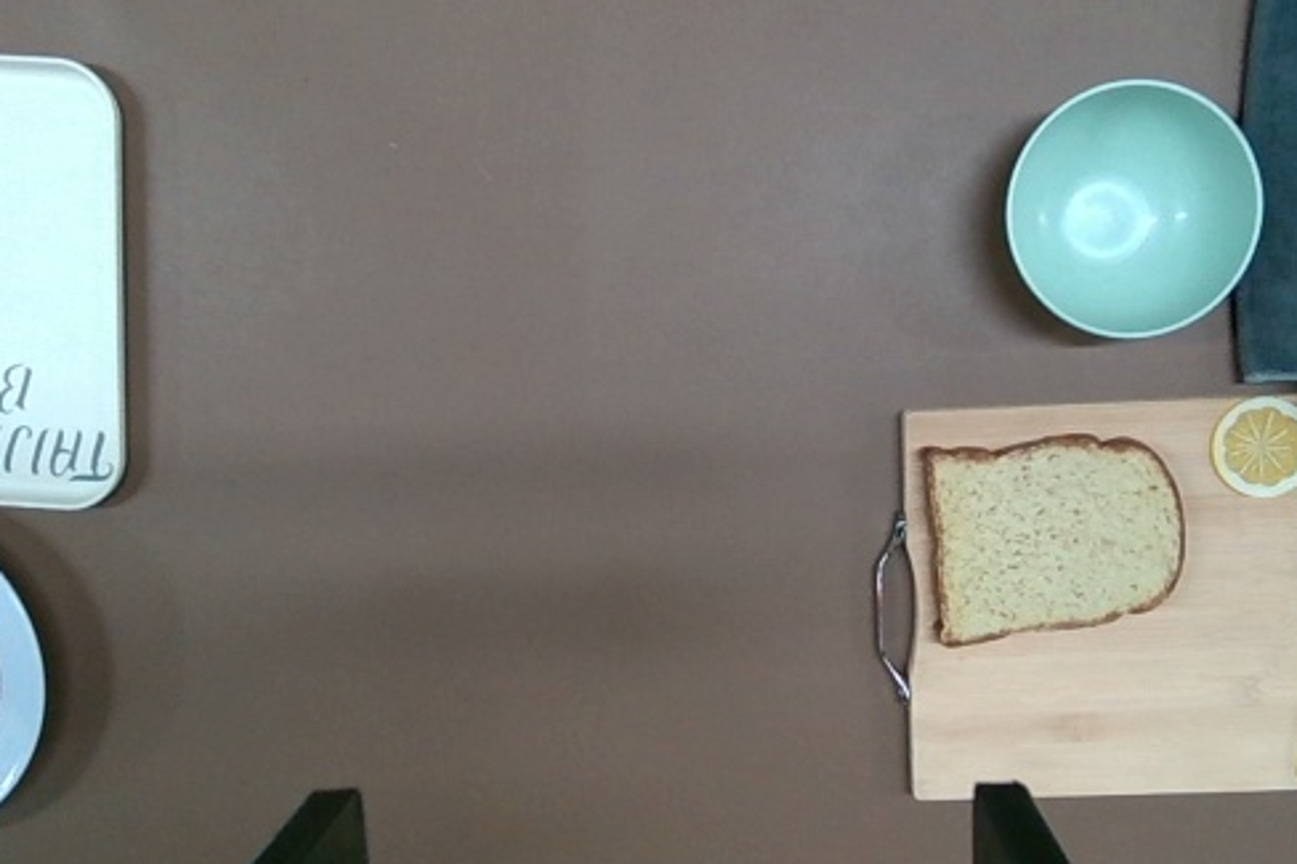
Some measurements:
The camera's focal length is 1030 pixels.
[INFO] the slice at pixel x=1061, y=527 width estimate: 5.7 inches
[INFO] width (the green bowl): 5.1 inches
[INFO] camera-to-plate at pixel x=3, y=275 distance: 24.0 inches
